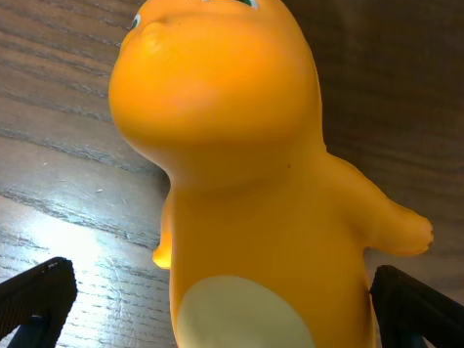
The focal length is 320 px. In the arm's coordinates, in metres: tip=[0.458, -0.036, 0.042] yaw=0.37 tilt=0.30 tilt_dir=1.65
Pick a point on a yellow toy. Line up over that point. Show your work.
Yellow toy: at (276, 212)
Spot straight below the gripper: (220, 287)
Offset right in the image: about 0.016 m
Offset up in the image: about 0.024 m
Image right, in the arm's axes = (cos(yaw), sin(yaw)) = (cos(0.37), sin(0.37)) = (0.932, 0.362)
Image up, in the arm's axes = (-sin(yaw), cos(yaw)) = (-0.362, 0.932)
Move = offset right * image right + offset up * image up = 0.016 * (0.932, 0.362) + 0.024 * (-0.362, 0.932) = (0.006, 0.028) m
Goal = tip + move = (0.458, -0.036) + (0.006, 0.028) = (0.464, -0.008) m
Distance to move = sqrt(0.006^2 + 0.028^2) = 0.029 m
Lined up before moving (within 0.02 m)? 0.029 >= 0.02, so no
